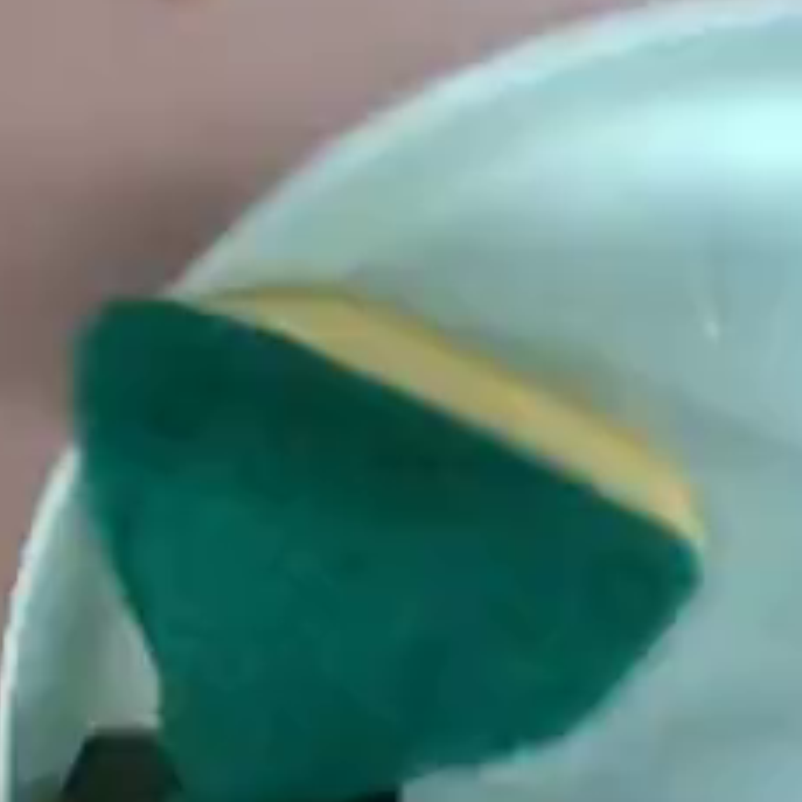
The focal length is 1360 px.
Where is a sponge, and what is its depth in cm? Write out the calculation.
Position in the image: (393, 562)
Endpoints: (339, 291), (457, 763)
Span in the image = √((457 − 339)² + (763 − 291)²) = 487 px
Actual span ≈ 5.1 cm
Depth = focal length × actual span / span in the image = 1360 × 5.1 / 487 = 14.2 cm
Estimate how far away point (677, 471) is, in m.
0.15
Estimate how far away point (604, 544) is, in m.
0.14
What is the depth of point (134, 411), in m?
0.13
